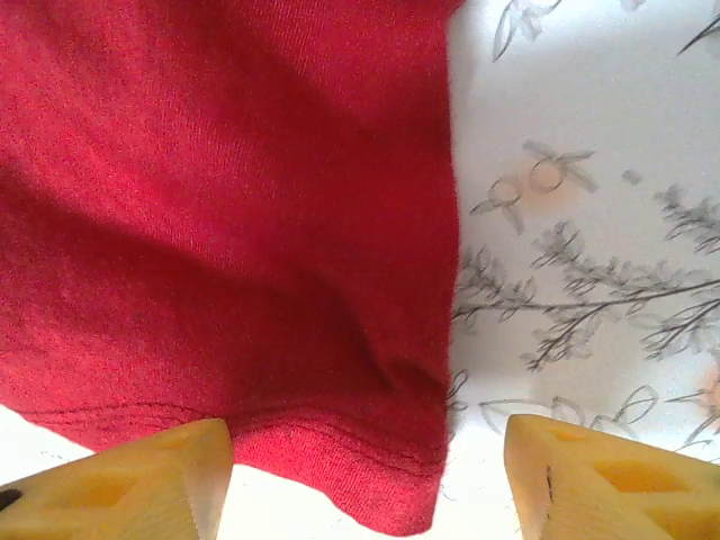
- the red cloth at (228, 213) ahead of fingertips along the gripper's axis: 0.029m
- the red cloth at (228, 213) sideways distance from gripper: 0.032m to the left
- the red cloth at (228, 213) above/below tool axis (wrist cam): 0.040m up
